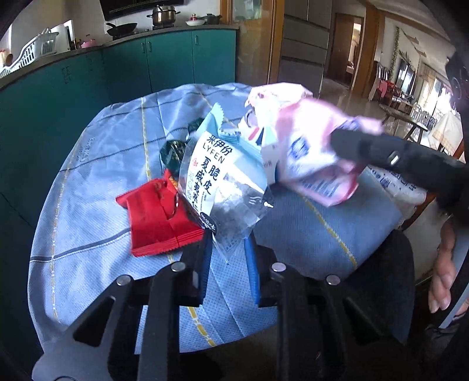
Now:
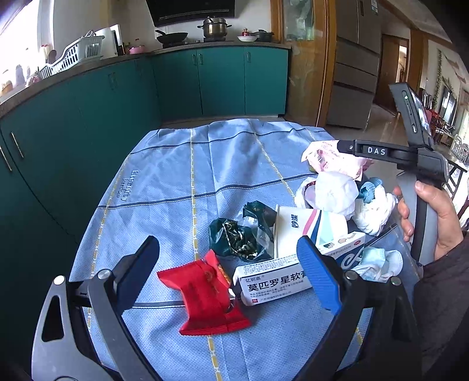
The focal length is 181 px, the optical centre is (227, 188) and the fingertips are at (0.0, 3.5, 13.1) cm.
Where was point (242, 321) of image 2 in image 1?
[194, 232]
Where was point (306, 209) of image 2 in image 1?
[248, 127]
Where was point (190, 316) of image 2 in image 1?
[133, 227]
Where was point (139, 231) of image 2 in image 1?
[97, 179]
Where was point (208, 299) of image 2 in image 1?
[153, 207]
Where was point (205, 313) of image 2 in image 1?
[150, 223]
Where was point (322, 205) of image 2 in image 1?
[264, 124]
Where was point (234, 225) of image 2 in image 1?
[181, 143]
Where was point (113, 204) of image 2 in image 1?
[73, 166]
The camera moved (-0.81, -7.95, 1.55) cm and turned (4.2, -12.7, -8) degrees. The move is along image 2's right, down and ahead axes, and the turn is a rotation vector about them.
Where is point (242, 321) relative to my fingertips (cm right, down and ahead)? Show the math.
Same point in image 1: (194, 232)
Lens distortion: too large to triangulate
Depth: about 13.3 cm
Right of the camera: about 1.4 cm
Down from the camera: about 12.3 cm
From the fingertips = (right, down, depth) - fingertips = (1.4, 12.3, 13.3) - (0.0, 3.5, 13.1) = (1.4, 8.8, 0.2) cm
Is that point where the fingertips would close? no
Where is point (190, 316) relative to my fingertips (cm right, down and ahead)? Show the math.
Same point in image 1: (133, 227)
Lens distortion: too large to triangulate
Depth: about 12.3 cm
Right of the camera: about -3.1 cm
Down from the camera: about 10.8 cm
From the fingertips = (right, down, depth) - fingertips = (-3.1, 10.8, 12.3) - (0.0, 3.5, 13.1) = (-3.1, 7.3, -0.8) cm
Is that point where the fingertips would close? no
